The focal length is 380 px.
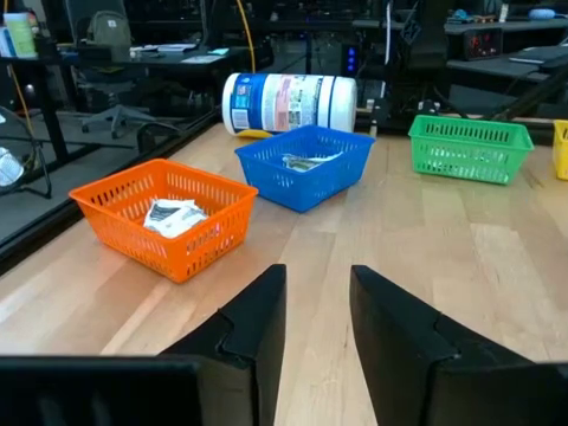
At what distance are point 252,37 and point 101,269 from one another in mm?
2538

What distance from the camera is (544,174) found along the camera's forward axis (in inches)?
21.36

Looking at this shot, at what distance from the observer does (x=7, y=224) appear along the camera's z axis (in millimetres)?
2226

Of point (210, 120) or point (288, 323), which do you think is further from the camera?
point (210, 120)

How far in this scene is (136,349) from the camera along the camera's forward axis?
0.268m

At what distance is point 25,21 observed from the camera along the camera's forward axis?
88.13 inches

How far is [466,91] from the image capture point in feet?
3.615

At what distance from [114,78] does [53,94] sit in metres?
1.449

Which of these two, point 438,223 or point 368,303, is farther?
point 438,223

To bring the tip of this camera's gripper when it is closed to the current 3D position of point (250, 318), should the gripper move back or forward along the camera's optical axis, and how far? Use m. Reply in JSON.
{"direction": "back", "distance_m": 0.037}

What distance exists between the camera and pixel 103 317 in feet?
0.972

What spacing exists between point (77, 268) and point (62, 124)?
3838 mm

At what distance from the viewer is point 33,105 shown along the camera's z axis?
3.351 meters

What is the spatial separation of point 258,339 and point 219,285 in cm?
27.3

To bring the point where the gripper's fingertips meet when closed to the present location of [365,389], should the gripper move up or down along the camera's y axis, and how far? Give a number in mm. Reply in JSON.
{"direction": "down", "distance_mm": 91}

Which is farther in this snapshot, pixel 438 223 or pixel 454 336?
pixel 438 223

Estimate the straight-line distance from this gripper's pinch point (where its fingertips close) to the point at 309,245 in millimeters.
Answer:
275

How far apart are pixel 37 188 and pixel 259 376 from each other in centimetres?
319.8

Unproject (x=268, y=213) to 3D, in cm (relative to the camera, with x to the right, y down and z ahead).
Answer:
(-1.8, 0.1, 44.4)

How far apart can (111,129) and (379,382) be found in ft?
12.617

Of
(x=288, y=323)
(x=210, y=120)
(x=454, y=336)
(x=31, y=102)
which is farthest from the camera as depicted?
(x=31, y=102)

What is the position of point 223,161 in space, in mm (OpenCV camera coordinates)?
(-94, -79, 593)

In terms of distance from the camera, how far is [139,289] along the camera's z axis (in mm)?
325

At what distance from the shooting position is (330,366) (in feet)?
0.838

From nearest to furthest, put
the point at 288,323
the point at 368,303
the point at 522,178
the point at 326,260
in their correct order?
the point at 368,303, the point at 288,323, the point at 326,260, the point at 522,178

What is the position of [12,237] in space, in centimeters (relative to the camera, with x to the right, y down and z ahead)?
(-26.1, 2.3, 36.5)

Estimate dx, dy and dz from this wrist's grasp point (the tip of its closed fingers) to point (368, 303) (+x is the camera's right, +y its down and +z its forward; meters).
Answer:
(0.008, 0.000, -0.024)
